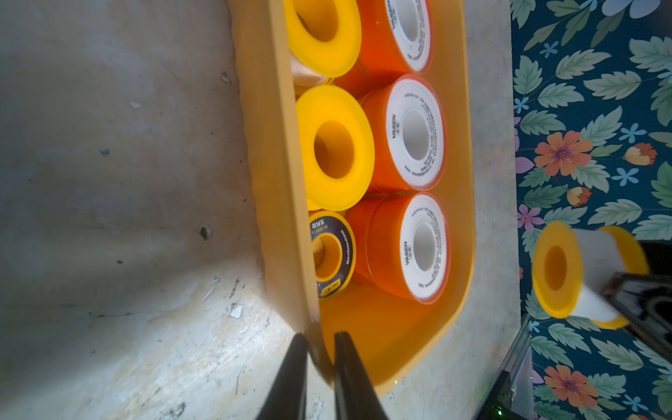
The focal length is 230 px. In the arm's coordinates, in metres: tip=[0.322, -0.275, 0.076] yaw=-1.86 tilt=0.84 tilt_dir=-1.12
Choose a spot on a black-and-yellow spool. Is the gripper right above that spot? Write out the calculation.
Black-and-yellow spool: pixel (334, 251)
Where the gripper would land: (261, 305)
Gap right in the image: about 0.029 m
Gap up in the image: about 0.031 m
Image right, in the arm's axes = (cos(yaw), sin(yaw)) = (cos(-1.86), sin(-1.86)) = (-0.285, -0.958)
Image up, in the arm's axes = (-sin(yaw), cos(yaw)) = (0.958, -0.285)
Move = gap right * image right + gap up * image up = 0.029 * (-0.285, -0.958) + 0.031 * (0.958, -0.285) = (0.021, -0.037) m
Goal = tip + move = (0.322, -0.275) + (0.021, -0.037) = (0.343, -0.312) m
Distance to move = sqrt(0.021^2 + (-0.037)^2) = 0.043 m
Lined up (within 0.02 m)? 0.043 >= 0.02, so no
